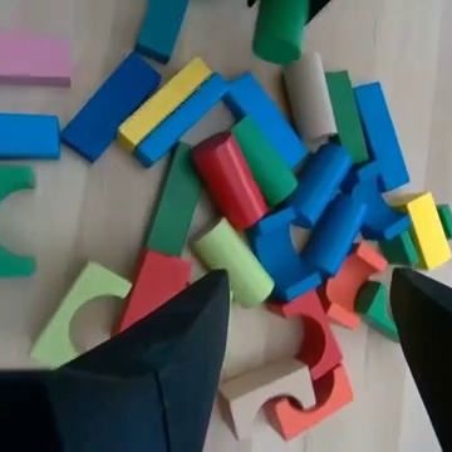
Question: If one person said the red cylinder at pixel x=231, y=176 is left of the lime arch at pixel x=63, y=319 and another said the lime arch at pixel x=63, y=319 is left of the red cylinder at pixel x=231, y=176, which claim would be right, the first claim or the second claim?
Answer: The second claim

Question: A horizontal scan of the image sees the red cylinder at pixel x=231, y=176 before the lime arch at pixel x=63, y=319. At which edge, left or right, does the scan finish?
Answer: Left

